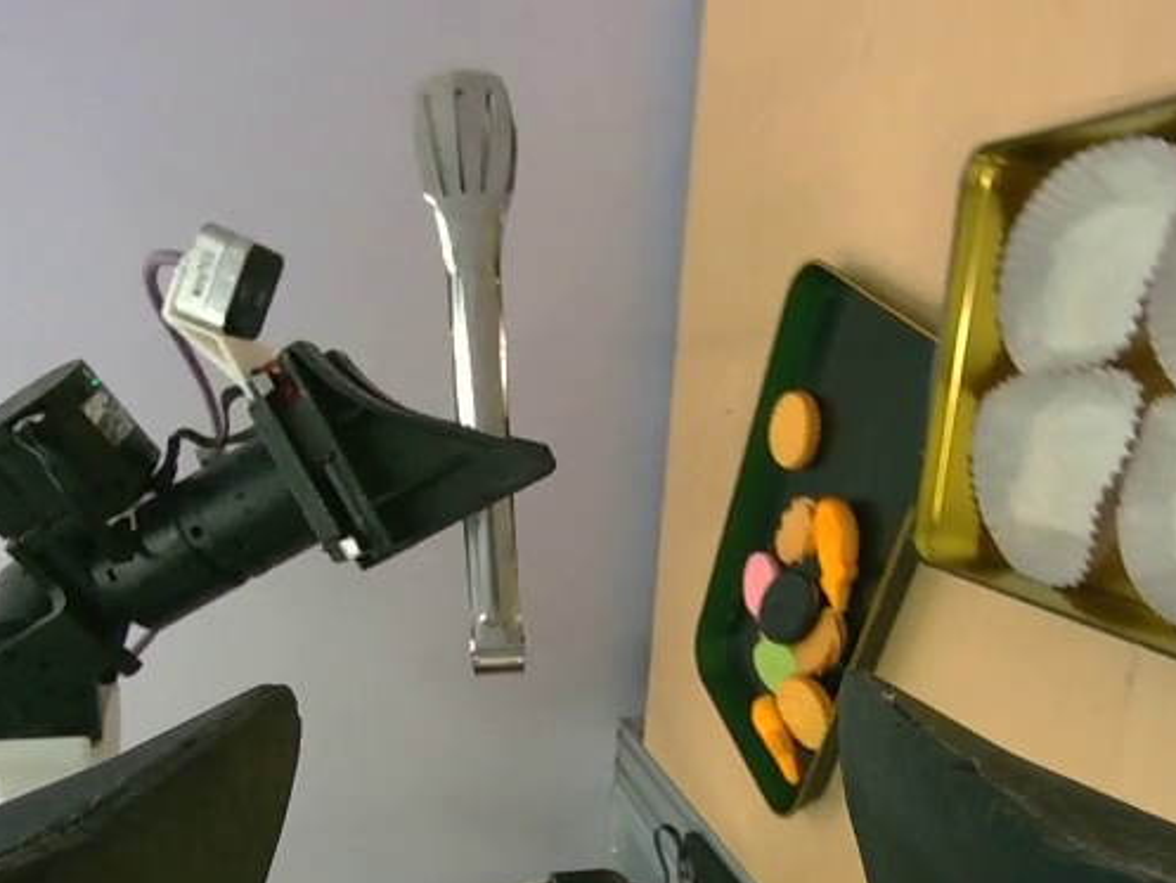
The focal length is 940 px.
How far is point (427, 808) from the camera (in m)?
0.908
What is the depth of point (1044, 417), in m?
0.385
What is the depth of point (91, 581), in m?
0.408
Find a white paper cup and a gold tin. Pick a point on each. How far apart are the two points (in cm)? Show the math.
White paper cup: pixel (1092, 230), depth ≈ 36.4 cm
Gold tin: pixel (1002, 176), depth ≈ 37.1 cm
Difference across the image ≈ 4.0 cm
Depth difference = 37.1 - 36.4 = 0.7 cm
Straight-line distance = √(difference across the image² + depth difference²) = √(4.0² + 0.7²) = 4.1 cm
